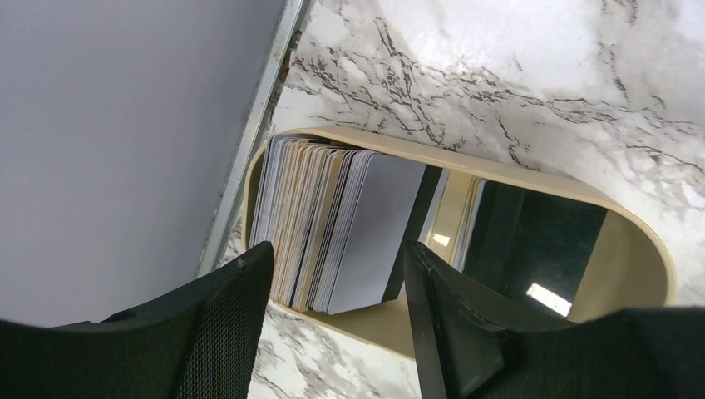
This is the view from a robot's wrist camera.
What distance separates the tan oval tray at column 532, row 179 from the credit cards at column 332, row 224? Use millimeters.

About 88 mm

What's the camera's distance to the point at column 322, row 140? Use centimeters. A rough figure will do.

About 17 cm

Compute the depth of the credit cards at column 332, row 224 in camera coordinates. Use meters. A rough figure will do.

About 0.17 m

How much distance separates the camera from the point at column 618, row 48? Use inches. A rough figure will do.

About 6 in

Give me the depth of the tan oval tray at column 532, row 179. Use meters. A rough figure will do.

About 0.15 m

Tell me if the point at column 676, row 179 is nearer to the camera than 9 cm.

No

